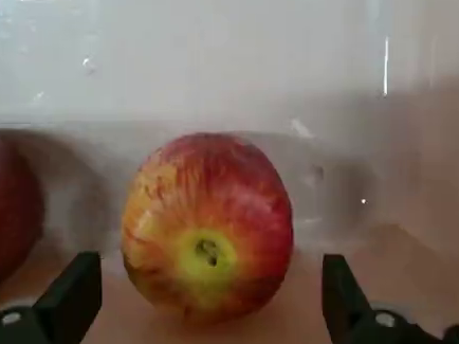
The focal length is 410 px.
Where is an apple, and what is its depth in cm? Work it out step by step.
Location: (206, 221)
Opposite edges: (122, 228), (292, 228)
Size in the image = 292 - 122 = 170 px
True size ≈ 5.9 cm
Depth = focal length × true size / size in the image = 410 × 5.9 / 170 = 14.2 cm
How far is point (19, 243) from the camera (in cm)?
16.1
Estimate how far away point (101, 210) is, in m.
0.20
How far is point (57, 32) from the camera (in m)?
0.18
